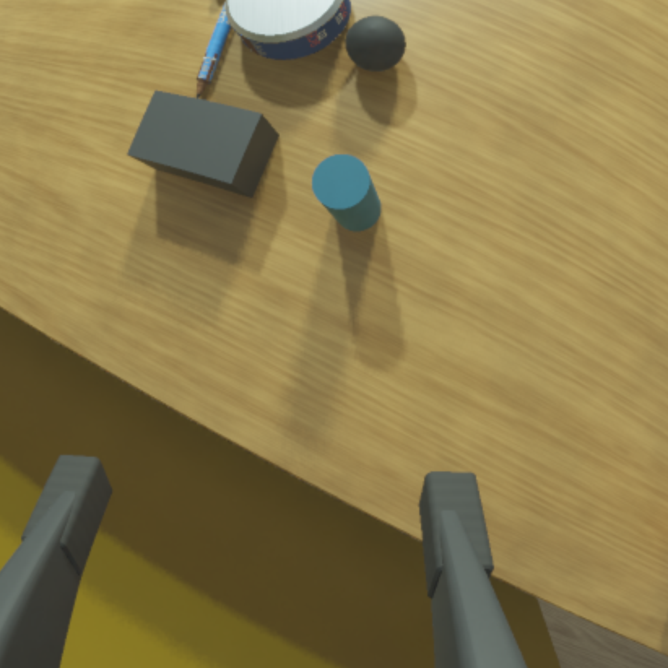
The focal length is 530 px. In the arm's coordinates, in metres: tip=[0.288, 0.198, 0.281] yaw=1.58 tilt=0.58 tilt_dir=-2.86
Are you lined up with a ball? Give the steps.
Ball: at (376, 43)
Going straight down, the gripper lands at: (382, 373)
Error right in the picture ≈ -0.006 m
Error up in the picture ≈ 0.211 m
Picture right, in the arm's axes = (cos(yaw), sin(yaw)) = (cos(1.58), sin(1.58)) = (-0.009, 1.000)
Picture up, in the arm's axes = (-sin(yaw), cos(yaw)) = (-1.000, -0.009)
Move = error right × picture right + error up × picture up = -0.006 × (-0.009, 1.000) + 0.211 × (-1.000, -0.009) = (-0.211, -0.008) m
New position = tip + move = (0.288, 0.198) + (-0.211, -0.008) = (0.077, 0.190) m
Length of the move = √((-0.211)² + (-0.008)²) = 0.211 m
Lined up (within 0.02 m)? 0.211 ≥ 0.02, so no
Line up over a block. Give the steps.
Block: at (205, 142)
Going straight down, the gripper lands at: (382, 373)
Error right in the picture ≈ -0.112 m
Error up in the picture ≈ 0.146 m
Picture right, in the arm's axes = (cos(yaw), sin(yaw)) = (cos(1.58), sin(1.58)) = (-0.009, 1.000)
Picture up, in the arm's axes = (-sin(yaw), cos(yaw)) = (-1.000, -0.009)
Move = error right × picture right + error up × picture up = -0.112 × (-0.009, 1.000) + 0.146 × (-1.000, -0.009) = (-0.145, -0.113) m
New position = tip + move = (0.288, 0.198) + (-0.145, -0.113) = (0.143, 0.085) m
Length of the move = √((-0.145)² + (-0.113)²) = 0.184 m
Already lined up (within 0.02 m)? 0.184 ≥ 0.02, so no
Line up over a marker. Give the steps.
Marker: at (213, 52)
Going straight down, the gripper lands at: (382, 373)
Error right in the picture ≈ -0.127 m
Error up in the picture ≈ 0.231 m
Picture right, in the arm's axes = (cos(yaw), sin(yaw)) = (cos(1.58), sin(1.58)) = (-0.009, 1.000)
Picture up, in the arm's axes = (-sin(yaw), cos(yaw)) = (-1.000, -0.009)
Move = error right × picture right + error up × picture up = -0.127 × (-0.009, 1.000) + 0.231 × (-1.000, -0.009) = (-0.230, -0.129) m
New position = tip + move = (0.288, 0.198) + (-0.230, -0.129) = (0.058, 0.069) m
Length of the move = √((-0.230)² + (-0.129)²) = 0.264 m
Already lined up (within 0.02 m)? 0.264 ≥ 0.02, so no
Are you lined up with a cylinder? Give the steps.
Cylinder: at (347, 192)
Going straight down, the gripper lands at: (382, 373)
Error right in the picture ≈ -0.016 m
Error up in the picture ≈ 0.101 m
Picture right, in the arm's axes = (cos(yaw), sin(yaw)) = (cos(1.58), sin(1.58)) = (-0.009, 1.000)
Picture up, in the arm's axes = (-sin(yaw), cos(yaw)) = (-1.000, -0.009)
Move = error right × picture right + error up × picture up = -0.016 × (-0.009, 1.000) + 0.101 × (-1.000, -0.009) = (-0.101, -0.017) m
New position = tip + move = (0.288, 0.198) + (-0.101, -0.017) = (0.187, 0.181) m
Length of the move = √((-0.101)² + (-0.017)²) = 0.102 m
Lined up (within 0.02 m)? 0.102 ≥ 0.02, so no
